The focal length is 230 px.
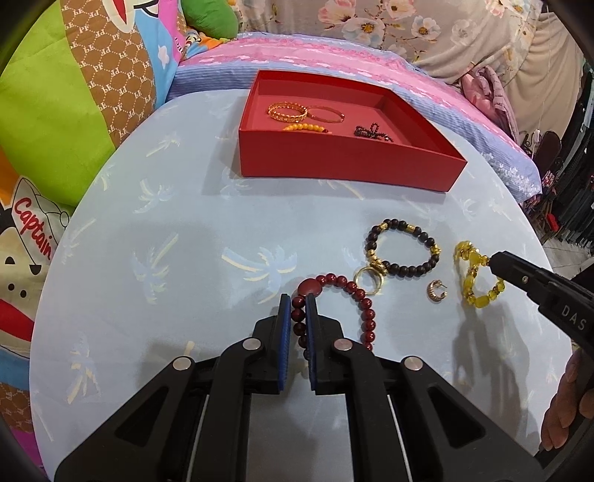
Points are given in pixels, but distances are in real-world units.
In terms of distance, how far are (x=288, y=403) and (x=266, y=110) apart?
342 mm

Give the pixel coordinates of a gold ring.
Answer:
(369, 279)

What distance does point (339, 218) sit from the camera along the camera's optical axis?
0.18 m

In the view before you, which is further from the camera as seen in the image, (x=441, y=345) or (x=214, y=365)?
(x=441, y=345)

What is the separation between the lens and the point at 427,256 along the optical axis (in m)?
0.17

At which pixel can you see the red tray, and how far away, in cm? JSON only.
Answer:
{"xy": [334, 159], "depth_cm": 19.1}

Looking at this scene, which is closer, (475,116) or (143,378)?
(143,378)

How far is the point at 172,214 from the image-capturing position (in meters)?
0.17

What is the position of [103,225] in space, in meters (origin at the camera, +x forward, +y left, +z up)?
(0.150, 0.174, 0.014)

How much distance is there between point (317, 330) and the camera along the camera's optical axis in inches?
3.45

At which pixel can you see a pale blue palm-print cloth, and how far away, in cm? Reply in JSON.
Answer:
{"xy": [186, 230], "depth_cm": 16.1}

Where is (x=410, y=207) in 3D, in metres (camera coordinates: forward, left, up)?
(0.205, -0.112, 0.033)

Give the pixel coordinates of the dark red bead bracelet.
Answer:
(356, 297)

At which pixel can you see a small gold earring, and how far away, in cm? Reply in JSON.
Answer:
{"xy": [436, 291], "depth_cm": 15.5}

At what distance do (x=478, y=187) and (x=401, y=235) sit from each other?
0.727 feet

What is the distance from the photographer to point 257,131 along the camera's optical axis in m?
0.16

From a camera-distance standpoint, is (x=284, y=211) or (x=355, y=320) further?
(x=284, y=211)

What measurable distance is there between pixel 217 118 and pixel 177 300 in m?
0.25

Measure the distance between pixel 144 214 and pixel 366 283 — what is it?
0.19 m

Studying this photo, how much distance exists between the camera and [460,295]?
0.16 metres

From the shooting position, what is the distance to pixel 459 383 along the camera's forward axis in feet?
0.37

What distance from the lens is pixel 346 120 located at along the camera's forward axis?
305mm
